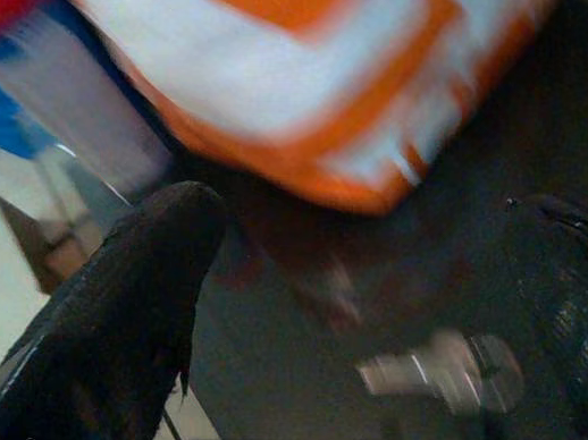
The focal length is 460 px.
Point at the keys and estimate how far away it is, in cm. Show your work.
Position in the image: (441, 373)
Edges: (437, 397), (446, 329)
Size in the image = sqrt((446 - 437)^2 + (397 - 329)^2) = 69 px
Physical size: about 3.3 cm
Depth = focal length * physical size / size in the image = 460 * 3.3 / 69 = 22.0 cm
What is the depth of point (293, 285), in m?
0.285
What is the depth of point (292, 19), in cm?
17.6
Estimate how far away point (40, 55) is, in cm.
24.7
